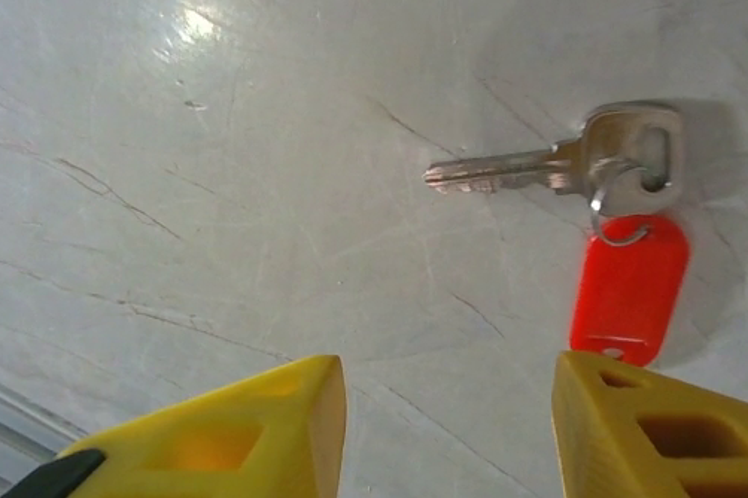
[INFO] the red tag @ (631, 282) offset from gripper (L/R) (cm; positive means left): -4.2
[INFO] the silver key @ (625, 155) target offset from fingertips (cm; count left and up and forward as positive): (-3.7, 2.1, 4.1)
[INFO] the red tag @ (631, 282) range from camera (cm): 13.2
